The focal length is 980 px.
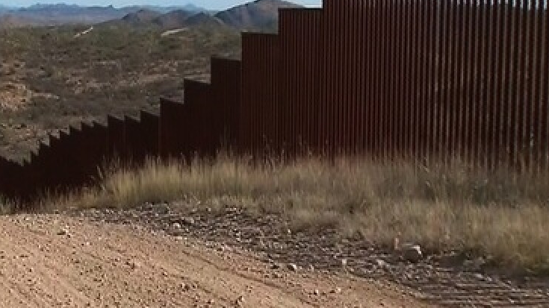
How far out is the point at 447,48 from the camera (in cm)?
1325

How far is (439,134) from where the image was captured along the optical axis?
13344 millimetres

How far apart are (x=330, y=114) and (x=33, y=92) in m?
49.6

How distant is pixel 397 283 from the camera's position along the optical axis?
826 cm

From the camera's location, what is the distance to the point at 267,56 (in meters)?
17.0

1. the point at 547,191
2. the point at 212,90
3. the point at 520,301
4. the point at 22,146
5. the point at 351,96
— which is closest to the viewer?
the point at 520,301

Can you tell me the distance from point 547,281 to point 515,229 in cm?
101

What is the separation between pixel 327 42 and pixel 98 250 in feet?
22.9

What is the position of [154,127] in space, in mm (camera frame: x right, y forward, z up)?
(-2451, 20008, 537)

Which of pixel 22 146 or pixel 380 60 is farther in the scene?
pixel 22 146

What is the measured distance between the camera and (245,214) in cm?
1179

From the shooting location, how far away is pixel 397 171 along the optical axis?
1275 centimetres

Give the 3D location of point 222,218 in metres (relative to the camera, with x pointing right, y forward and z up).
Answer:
(-0.62, 11.83, -0.78)

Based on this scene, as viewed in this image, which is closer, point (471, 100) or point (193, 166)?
point (471, 100)

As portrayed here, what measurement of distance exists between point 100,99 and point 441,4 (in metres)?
42.6

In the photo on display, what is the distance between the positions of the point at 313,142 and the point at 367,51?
6.60ft

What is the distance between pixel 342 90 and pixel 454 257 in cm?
696

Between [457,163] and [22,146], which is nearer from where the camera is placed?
[457,163]

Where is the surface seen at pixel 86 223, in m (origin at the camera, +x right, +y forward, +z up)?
(-2.41, 12.45, -0.89)

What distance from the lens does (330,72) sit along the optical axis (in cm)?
1568

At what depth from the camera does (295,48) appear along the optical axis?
16.4 m

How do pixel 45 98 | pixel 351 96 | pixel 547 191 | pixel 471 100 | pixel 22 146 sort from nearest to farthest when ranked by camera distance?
pixel 547 191, pixel 471 100, pixel 351 96, pixel 22 146, pixel 45 98

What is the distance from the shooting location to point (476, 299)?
7.59 m
